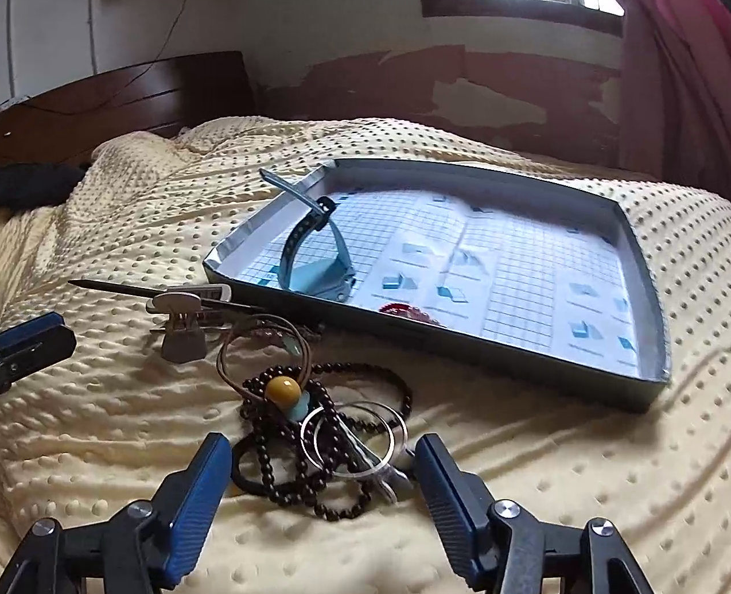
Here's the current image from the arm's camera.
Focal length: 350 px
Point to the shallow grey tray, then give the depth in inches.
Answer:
(443,341), 7.7 inches
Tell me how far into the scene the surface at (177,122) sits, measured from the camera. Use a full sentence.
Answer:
The z-distance from the camera to the surface at (177,122) is 45.0 inches.
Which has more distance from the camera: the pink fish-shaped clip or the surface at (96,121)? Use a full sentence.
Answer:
I can't find the pink fish-shaped clip in this picture.
